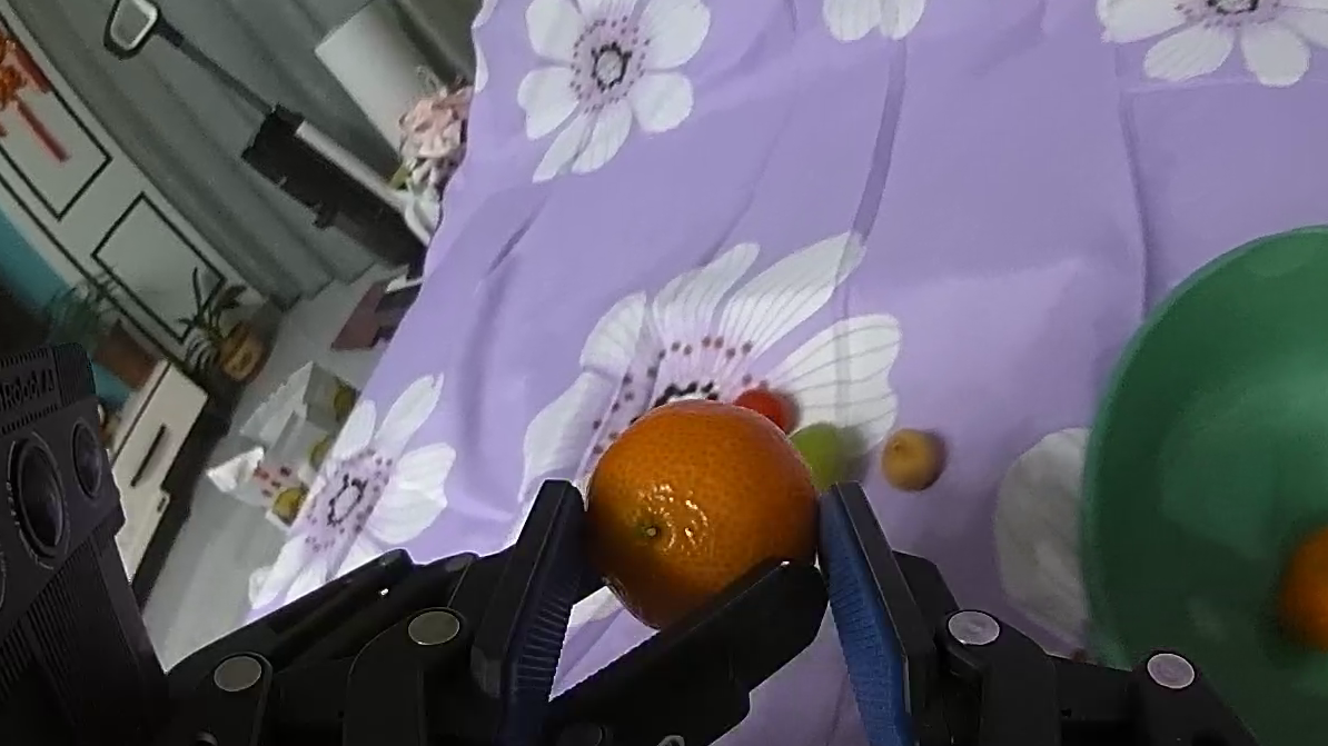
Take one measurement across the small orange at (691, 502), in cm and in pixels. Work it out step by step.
Real size ≈ 3.9 cm
Edge pixels: (590, 550), (798, 453)
Size in the image = √((798 − 590)² + (550 − 453)²) = 230 px
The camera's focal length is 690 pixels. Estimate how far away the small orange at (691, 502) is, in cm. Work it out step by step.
Distance = focal length × real size ÷ size in the image = 690 × 3.9 ÷ 230 = 11.7 cm
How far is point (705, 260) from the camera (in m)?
0.450
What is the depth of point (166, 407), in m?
1.608
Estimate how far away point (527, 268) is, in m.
0.569
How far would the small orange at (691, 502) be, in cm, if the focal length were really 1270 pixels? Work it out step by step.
Distance = focal length × real size ÷ size in the image = 1270 × 3.9 ÷ 230 = 21.5 cm
